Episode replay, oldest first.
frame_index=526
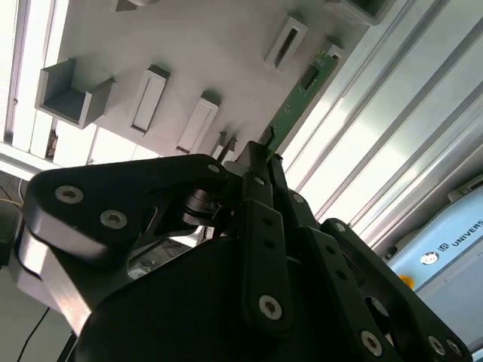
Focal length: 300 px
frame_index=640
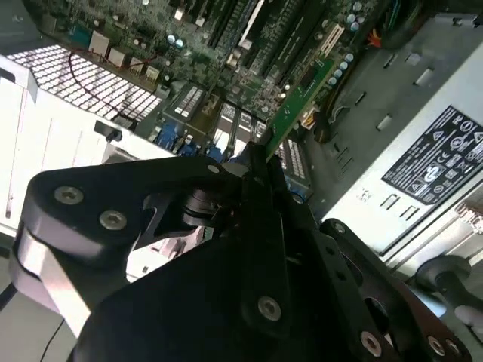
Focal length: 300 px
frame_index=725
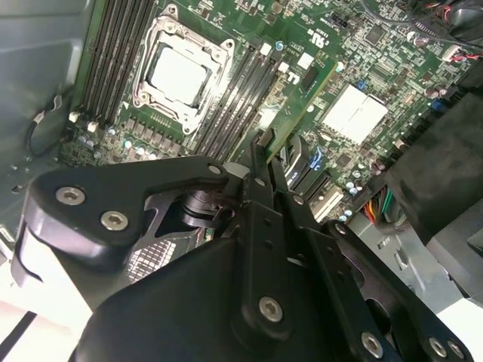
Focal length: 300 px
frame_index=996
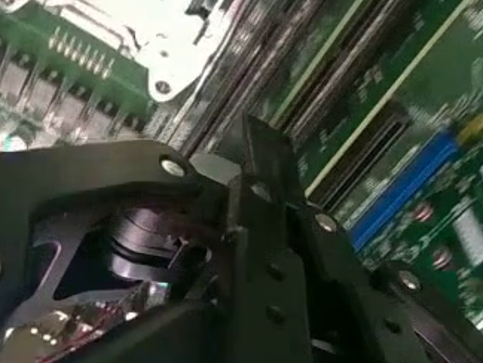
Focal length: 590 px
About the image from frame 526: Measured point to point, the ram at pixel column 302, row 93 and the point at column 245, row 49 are 0.102 m apart.
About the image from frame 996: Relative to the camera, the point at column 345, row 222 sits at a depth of 0.215 m.
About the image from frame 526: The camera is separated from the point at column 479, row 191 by 0.264 m.
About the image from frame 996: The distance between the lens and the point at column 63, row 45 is 0.187 m.
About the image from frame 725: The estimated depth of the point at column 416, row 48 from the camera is 0.249 m.
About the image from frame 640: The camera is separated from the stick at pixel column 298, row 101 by 0.155 m.
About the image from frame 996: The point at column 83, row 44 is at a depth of 0.187 m.
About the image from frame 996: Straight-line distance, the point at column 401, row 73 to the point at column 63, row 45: 0.105 m.
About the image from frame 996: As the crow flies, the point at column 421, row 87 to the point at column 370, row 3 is 0.032 m.
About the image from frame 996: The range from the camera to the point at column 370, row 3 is 0.173 m.
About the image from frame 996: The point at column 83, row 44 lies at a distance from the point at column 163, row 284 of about 0.103 m.
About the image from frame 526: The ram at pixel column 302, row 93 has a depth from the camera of 0.156 m.
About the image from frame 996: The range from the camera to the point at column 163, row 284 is 0.115 m.
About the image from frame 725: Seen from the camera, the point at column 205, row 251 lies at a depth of 0.081 m.
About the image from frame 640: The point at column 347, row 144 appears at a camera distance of 0.261 m.
